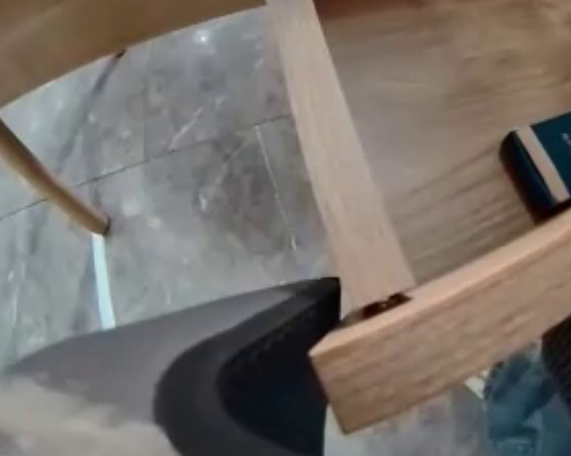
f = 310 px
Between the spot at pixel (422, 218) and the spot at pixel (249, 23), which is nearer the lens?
the spot at pixel (422, 218)
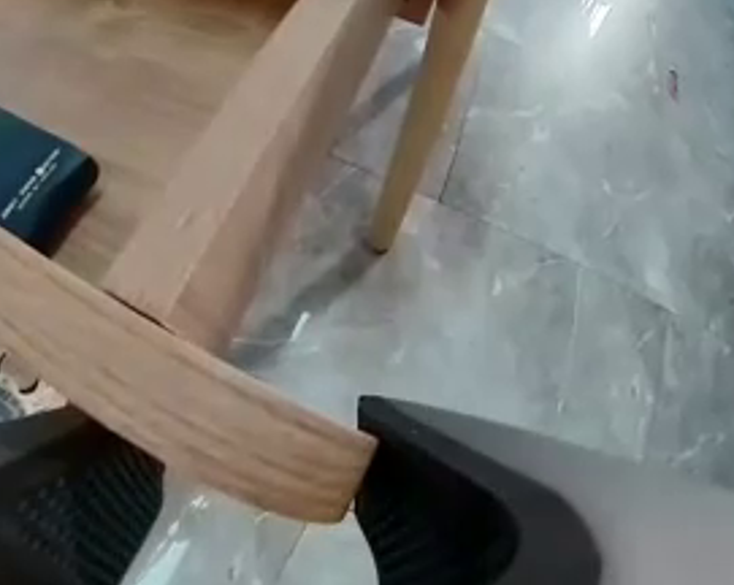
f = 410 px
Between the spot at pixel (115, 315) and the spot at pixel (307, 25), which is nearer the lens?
the spot at pixel (115, 315)
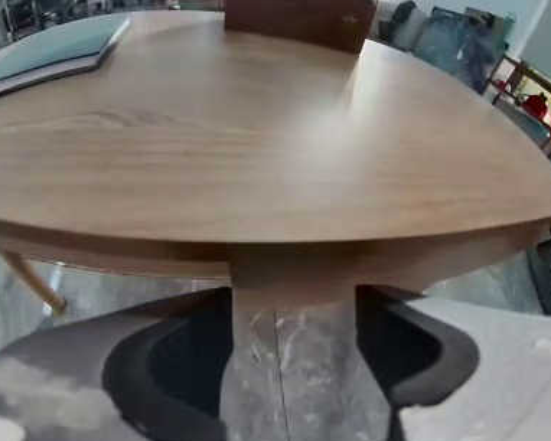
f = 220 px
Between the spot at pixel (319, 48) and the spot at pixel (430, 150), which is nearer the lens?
the spot at pixel (430, 150)
